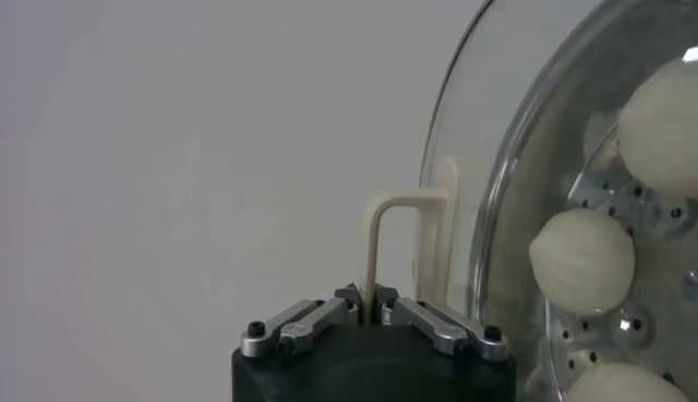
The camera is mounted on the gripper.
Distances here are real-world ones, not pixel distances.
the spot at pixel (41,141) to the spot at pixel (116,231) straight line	0.140 m
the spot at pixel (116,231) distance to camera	0.474 m
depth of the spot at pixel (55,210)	0.462 m
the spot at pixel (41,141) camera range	0.447 m
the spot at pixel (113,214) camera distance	0.470 m
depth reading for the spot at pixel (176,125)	0.453 m
